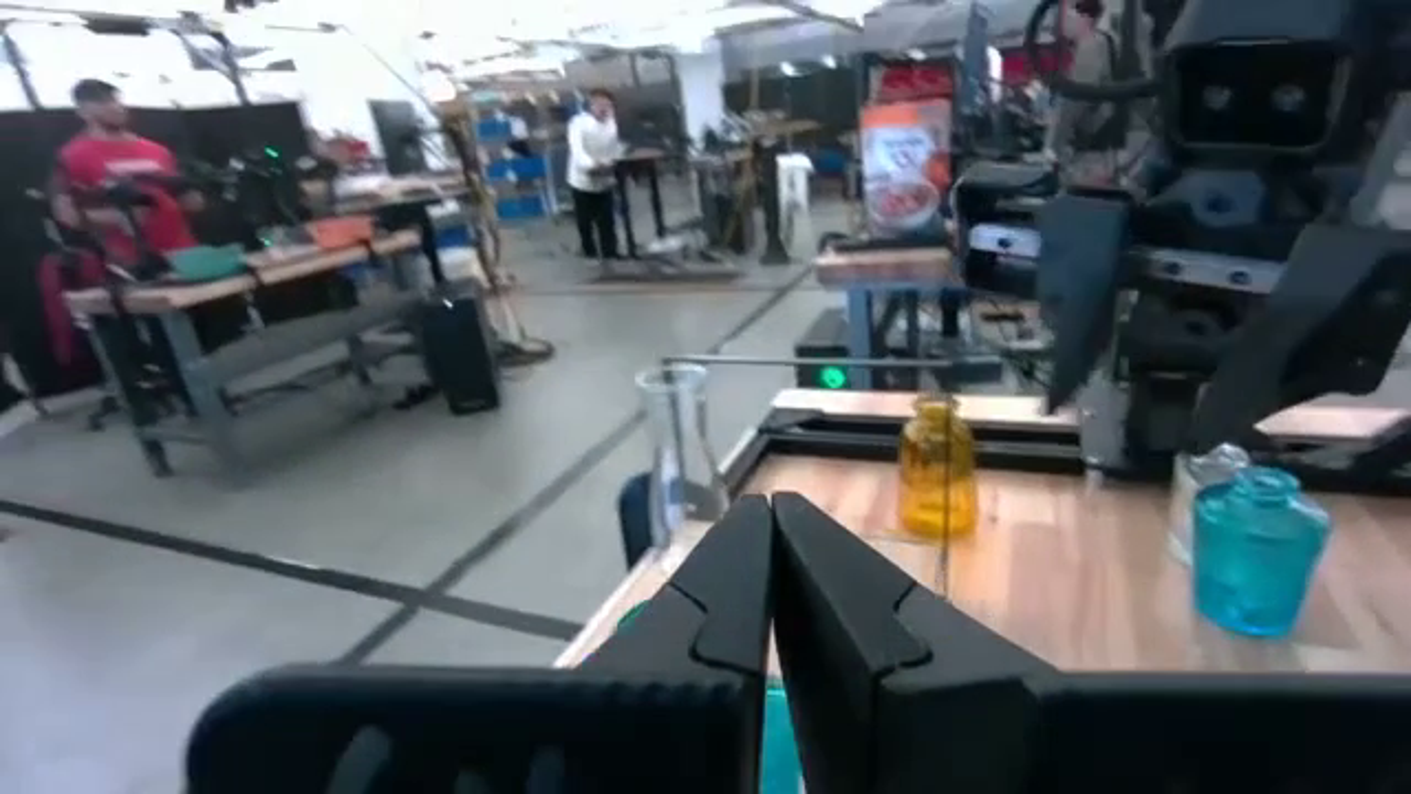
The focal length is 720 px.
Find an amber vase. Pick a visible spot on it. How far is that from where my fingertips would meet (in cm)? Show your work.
Where the fingertips would meet: at (776, 527), depth ≈ 11.0 cm
Amber vase: at (933, 468), depth ≈ 57.4 cm
Ahead = object depth - fingertip depth = 57.4 - 11.0 = 46.4 cm
Right of the fingertips ≈ 17.0 cm
Down from the fingertips ≈ 3.4 cm
Total distance = √(ahead² + right² + down²) = √(46.4² + 17.0² + 3.4²) = 49.5 cm
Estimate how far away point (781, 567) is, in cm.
8.5
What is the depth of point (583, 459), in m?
2.817
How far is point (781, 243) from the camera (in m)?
5.320
